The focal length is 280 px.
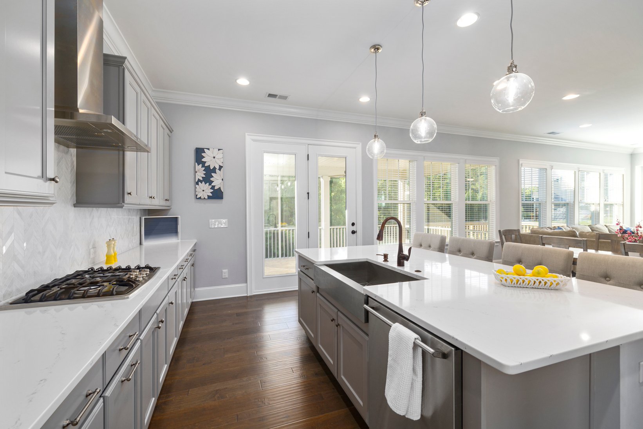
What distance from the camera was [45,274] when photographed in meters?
1.66

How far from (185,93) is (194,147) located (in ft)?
2.35

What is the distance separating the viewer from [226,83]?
3529 millimetres

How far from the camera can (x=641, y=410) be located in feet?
3.44

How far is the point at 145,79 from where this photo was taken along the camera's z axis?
337 cm

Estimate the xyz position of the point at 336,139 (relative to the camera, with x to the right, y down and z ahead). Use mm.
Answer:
(243, -1245, 4668)

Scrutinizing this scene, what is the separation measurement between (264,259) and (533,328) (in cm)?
367

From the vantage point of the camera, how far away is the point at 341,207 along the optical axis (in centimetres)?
468

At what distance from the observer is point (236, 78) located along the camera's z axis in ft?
11.1

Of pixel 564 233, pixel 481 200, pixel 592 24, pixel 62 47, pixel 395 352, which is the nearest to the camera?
pixel 395 352

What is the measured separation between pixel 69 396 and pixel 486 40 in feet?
11.8

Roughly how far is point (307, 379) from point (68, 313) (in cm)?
157

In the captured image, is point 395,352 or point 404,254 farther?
point 404,254

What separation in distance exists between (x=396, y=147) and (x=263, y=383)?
4272 millimetres

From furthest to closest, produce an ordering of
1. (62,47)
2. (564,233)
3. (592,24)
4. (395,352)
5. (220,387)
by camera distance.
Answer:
1. (564,233)
2. (592,24)
3. (220,387)
4. (62,47)
5. (395,352)

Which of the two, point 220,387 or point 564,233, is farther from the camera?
point 564,233

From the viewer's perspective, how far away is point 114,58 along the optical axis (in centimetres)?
201

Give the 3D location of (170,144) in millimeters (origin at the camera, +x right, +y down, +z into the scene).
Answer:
(-2046, -947, 3832)

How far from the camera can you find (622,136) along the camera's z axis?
20.0 ft

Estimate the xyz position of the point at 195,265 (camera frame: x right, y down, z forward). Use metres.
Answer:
(-1.74, 0.71, 3.92)

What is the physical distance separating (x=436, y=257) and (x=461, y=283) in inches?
34.5

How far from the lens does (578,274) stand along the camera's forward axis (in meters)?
1.76
